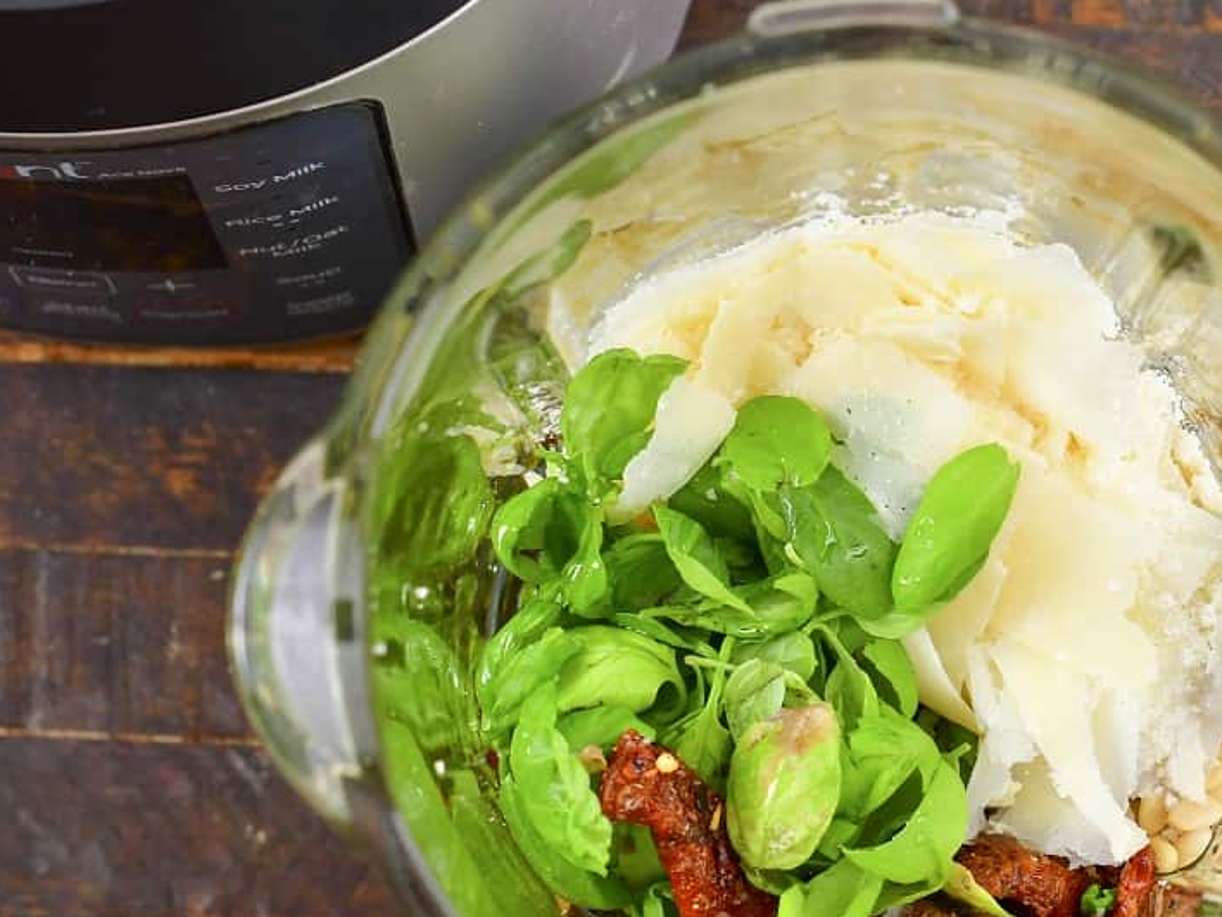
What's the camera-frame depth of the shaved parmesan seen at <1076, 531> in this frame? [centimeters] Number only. 38.4
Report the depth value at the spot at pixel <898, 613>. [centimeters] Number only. 37.0
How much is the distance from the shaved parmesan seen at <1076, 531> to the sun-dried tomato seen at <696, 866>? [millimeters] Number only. 77
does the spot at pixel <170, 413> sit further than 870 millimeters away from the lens No
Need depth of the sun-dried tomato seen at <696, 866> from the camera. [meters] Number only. 0.370
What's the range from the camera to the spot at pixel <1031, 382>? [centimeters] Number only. 39.1
